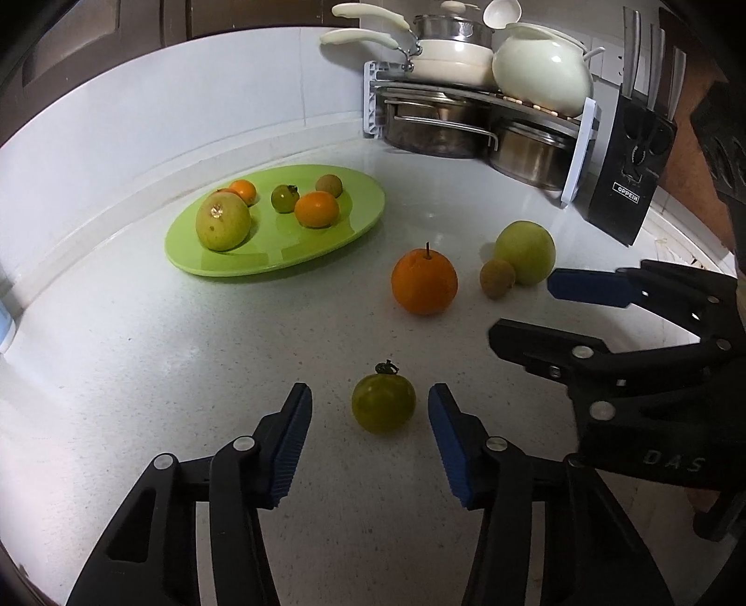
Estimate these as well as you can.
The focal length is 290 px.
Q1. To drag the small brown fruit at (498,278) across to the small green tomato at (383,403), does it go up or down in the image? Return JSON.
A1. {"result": "down"}

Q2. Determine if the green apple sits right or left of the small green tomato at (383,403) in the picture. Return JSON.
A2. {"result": "right"}

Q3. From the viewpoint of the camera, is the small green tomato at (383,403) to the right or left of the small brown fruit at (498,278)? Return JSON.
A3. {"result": "left"}

